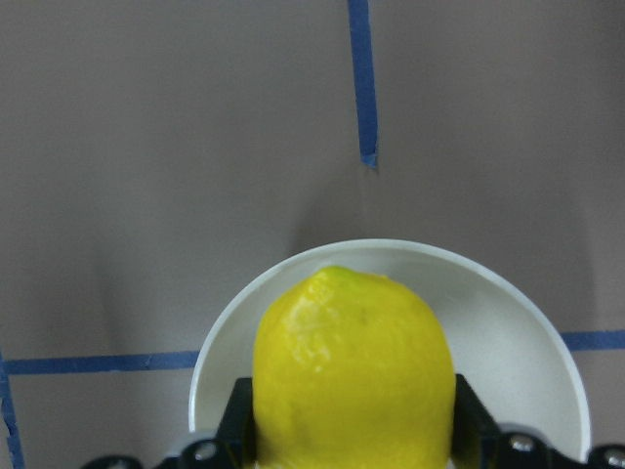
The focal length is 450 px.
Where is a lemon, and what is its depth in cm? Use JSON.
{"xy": [354, 381], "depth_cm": 12.1}
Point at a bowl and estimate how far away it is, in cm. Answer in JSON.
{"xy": [513, 357], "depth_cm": 21.9}
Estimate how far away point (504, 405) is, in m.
0.22
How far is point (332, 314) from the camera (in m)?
0.13
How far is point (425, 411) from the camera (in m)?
0.13
